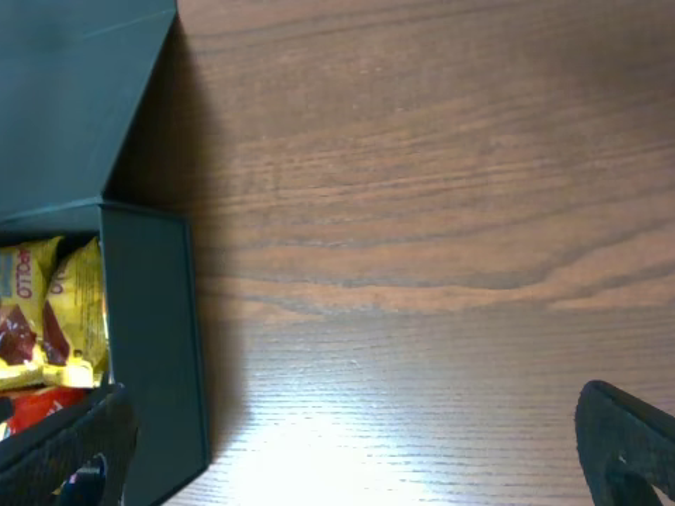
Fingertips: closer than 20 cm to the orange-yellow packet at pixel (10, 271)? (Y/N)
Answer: N.
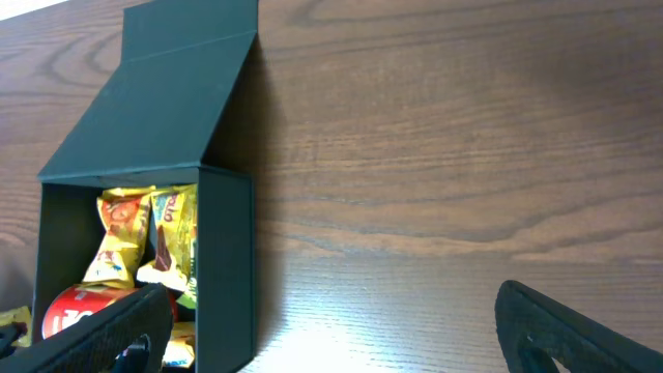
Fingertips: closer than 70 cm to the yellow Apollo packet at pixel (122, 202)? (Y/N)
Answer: Y.
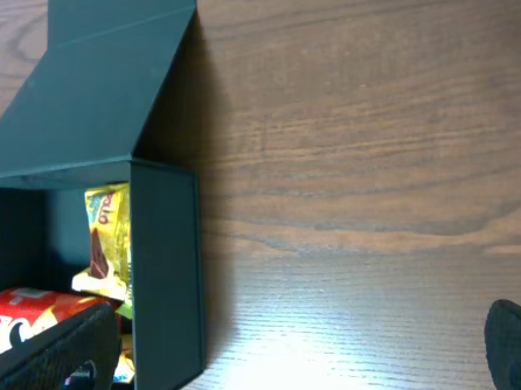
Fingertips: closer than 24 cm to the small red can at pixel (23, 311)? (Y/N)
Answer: N.
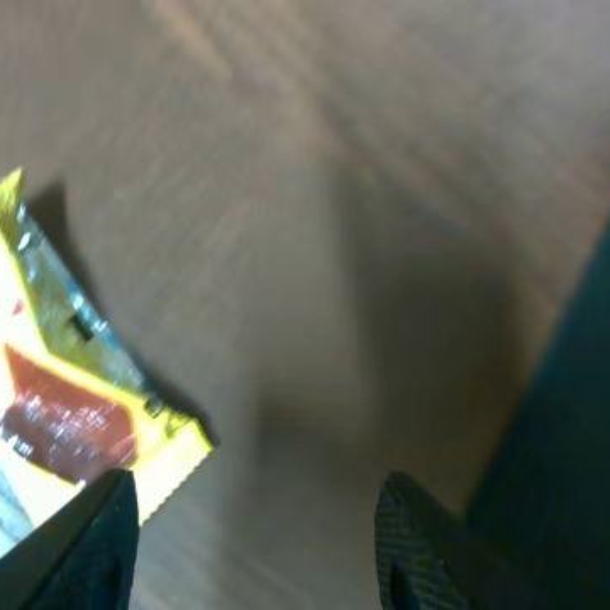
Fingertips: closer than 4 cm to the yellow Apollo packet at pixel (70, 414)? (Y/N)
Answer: N.
